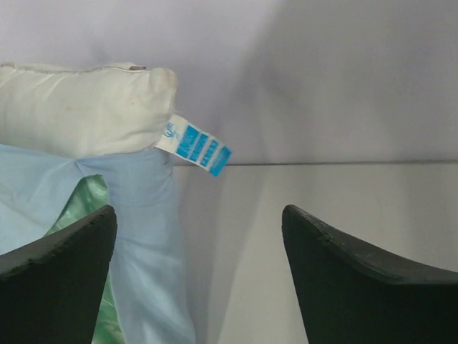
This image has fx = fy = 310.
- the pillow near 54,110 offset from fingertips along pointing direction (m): 0.183
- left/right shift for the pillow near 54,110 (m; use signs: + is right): -0.157
